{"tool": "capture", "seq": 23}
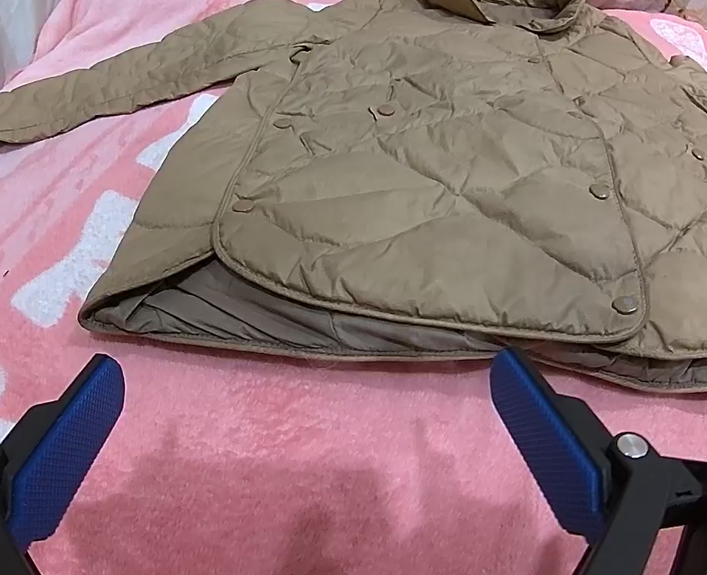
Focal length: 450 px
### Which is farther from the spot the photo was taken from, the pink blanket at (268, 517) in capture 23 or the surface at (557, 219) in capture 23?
I'd go with the surface at (557, 219) in capture 23.

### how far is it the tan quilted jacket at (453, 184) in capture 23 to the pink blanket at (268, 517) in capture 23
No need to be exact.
I get 19 cm.

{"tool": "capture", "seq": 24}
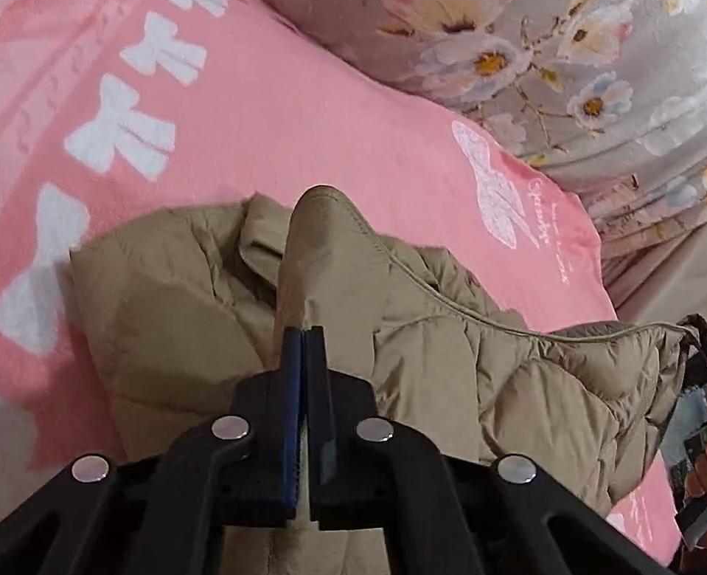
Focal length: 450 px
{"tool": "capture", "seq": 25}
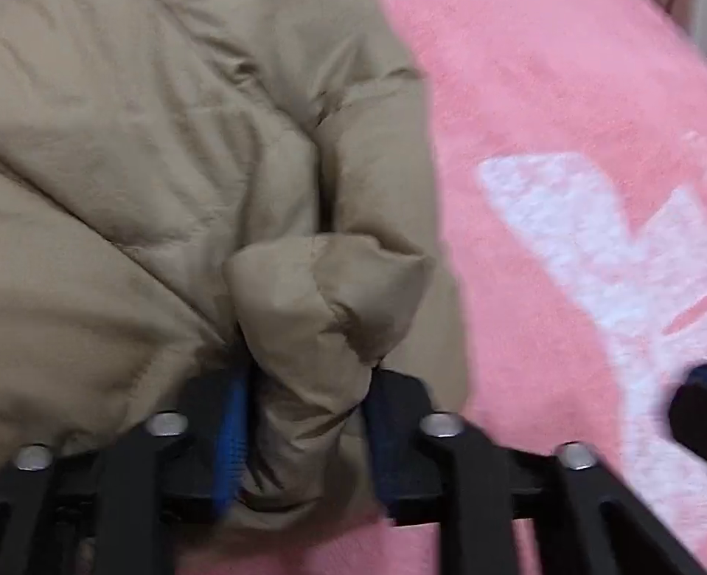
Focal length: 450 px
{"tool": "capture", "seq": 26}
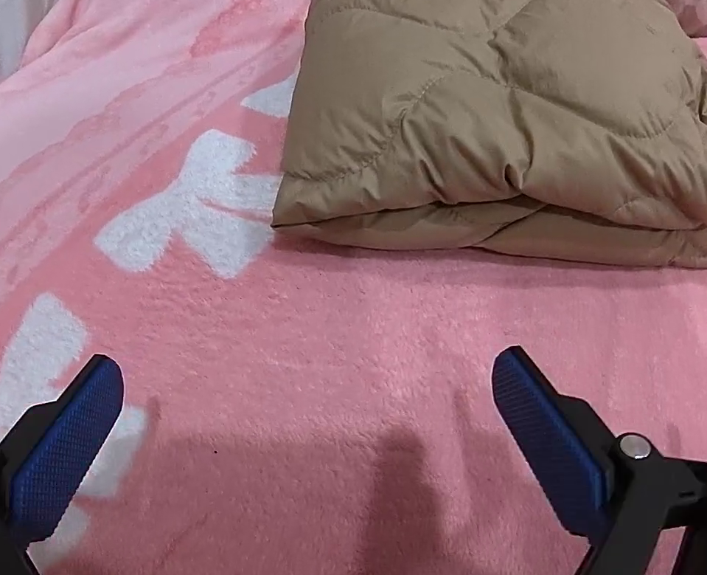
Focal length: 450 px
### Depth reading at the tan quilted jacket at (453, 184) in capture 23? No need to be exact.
About 24 cm.

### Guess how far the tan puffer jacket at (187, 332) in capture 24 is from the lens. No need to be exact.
23 cm from the camera.

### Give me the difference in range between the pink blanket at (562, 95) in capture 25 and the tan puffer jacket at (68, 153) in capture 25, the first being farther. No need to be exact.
About 21 cm.

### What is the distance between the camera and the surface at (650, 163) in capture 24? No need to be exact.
94 cm or so.

